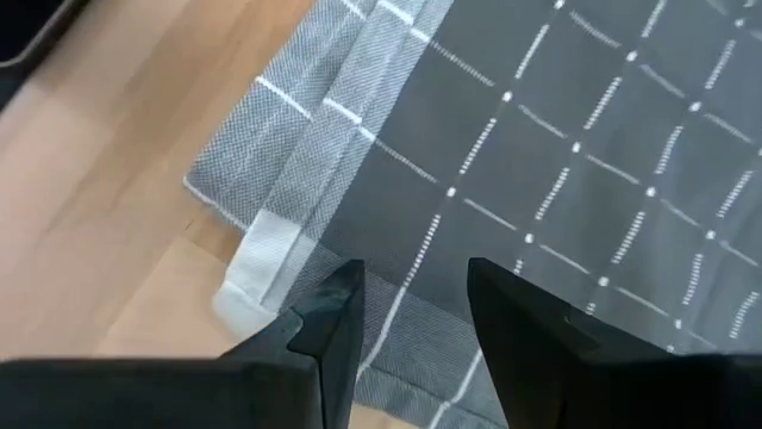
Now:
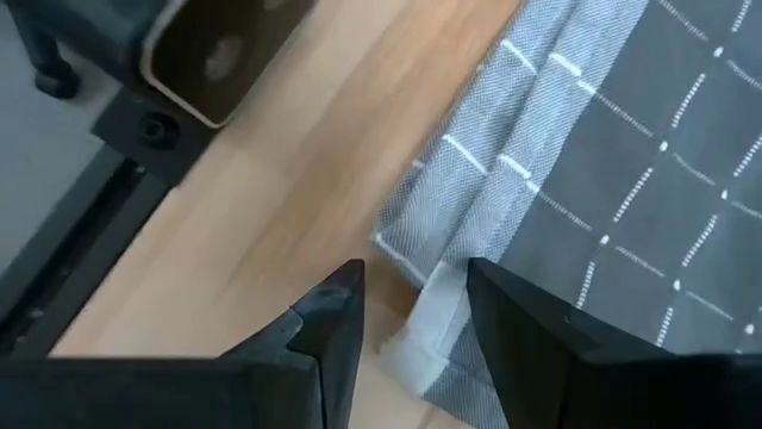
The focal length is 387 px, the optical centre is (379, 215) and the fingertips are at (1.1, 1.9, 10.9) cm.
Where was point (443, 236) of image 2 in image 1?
[265, 182]
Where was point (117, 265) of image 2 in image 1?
out of view
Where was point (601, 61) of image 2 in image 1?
[435, 9]
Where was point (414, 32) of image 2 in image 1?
out of view
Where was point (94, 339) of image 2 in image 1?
out of view
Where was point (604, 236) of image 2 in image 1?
[450, 188]
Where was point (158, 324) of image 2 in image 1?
out of view
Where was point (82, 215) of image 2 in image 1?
out of view
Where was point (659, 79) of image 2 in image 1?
[499, 30]
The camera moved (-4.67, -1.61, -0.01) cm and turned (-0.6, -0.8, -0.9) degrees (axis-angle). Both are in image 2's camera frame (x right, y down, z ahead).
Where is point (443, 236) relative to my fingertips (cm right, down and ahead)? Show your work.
Same point in image 1: (265, 182)
Lens distortion: small
Without the rotation = (265, 182) rotated by (0.6, 0.8, 0.9) degrees = (271, 176)
Disparity in x = 271 - 443 = -172 px
Pixels from centre = 271 - 379 = -108 px
Depth = (focal length · move right - pixels from centre · move ahead) / disparity = (387 · (-4.67) - (-108) · (-0.01)) / (-172) = (-1807.29 - 1.08) / (-172) = -1808.37 / (-172) = 10.5 cm
Right of the camera = (x - centre x) · depth / focal length = (443 - 379) · 10.5 / 387 = 1.7 cm
Down from the camera = (y - centre y) · depth / focal length = (236 - 215) · 10.5 / 387 = 0.6 cm
Offset = (right, down, depth) - fingertips = (1.7, 0.6, 10.5) - (1.1, 1.9, 10.9) = (0.6, -1.3, -0.4) cm
Between the fingers? maybe
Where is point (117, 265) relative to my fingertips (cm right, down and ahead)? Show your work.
Same point in image 1: out of view, so can't triangulate
Depth ≈ 9.8 cm
Right of the camera = (x - centre x) · depth / focal length = (117 - 379) · 9.8 / 387 = -6.6 cm
Down from the camera = (y - centre y) · depth / focal length = (265 - 215) · 9.8 / 387 = 1.3 cm
Offset = (right, down, depth) - fingertips = (-6.6, 1.3, 9.8) - (1.1, 1.9, 10.9) = (-7.7, -0.6, -1.1) cm
Between the fingers? no
